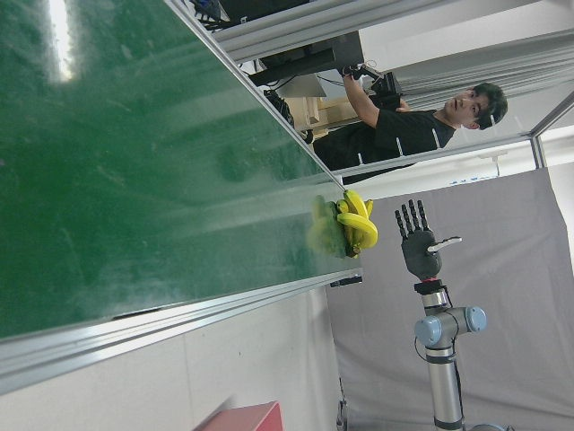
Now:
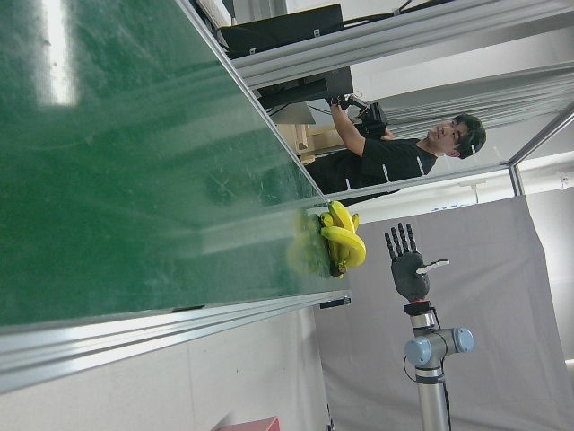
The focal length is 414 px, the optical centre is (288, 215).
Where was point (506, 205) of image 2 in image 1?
[526, 178]
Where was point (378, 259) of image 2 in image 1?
[391, 235]
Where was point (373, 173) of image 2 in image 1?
[387, 146]
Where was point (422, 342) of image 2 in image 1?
[432, 322]
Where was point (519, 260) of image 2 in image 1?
[539, 236]
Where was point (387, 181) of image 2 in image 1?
[401, 155]
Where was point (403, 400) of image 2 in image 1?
[415, 378]
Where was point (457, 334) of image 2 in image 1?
[469, 313]
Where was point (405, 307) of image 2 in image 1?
[416, 286]
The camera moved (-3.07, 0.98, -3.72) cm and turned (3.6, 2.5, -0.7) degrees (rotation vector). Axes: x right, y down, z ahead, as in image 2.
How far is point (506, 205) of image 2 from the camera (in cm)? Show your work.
Match in image 1: (526, 178)
Lens distortion: small
With the camera's turn undone = (526, 178) rotated by (-3.6, -2.5, 0.7) degrees = (502, 207)
Disparity in x = 502 - 506 = -4 px, too small to triangulate
Depth by eye ≈ 159.8 cm
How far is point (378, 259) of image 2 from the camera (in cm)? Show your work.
Match in image 1: (391, 235)
Lens distortion: small
With the camera's turn undone = (391, 235) rotated by (-3.6, -2.5, 0.7) degrees = (372, 262)
Disparity in x = 372 - 378 = -6 px, too small to triangulate
Depth by eye ≈ 168.3 cm
